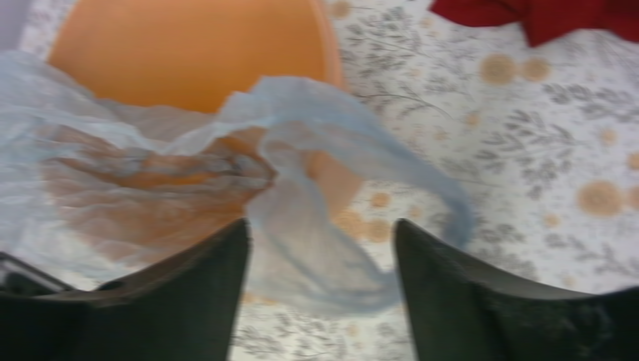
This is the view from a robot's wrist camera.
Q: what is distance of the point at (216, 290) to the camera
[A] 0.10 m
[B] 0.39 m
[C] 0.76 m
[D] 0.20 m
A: A
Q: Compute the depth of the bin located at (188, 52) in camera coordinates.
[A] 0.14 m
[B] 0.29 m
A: B
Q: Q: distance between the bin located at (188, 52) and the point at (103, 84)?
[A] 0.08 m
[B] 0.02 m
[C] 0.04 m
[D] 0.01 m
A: A
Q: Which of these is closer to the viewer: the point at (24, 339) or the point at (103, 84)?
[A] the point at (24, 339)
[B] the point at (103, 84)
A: A
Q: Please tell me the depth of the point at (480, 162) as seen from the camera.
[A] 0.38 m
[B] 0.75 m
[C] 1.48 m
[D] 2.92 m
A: A
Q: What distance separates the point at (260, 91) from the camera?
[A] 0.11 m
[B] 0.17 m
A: B
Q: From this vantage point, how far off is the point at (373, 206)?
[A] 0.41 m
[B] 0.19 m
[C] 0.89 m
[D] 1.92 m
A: A
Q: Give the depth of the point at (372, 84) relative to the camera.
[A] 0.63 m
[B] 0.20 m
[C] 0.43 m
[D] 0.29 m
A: C
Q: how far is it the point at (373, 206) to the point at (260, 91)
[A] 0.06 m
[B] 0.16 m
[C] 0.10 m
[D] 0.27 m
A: D
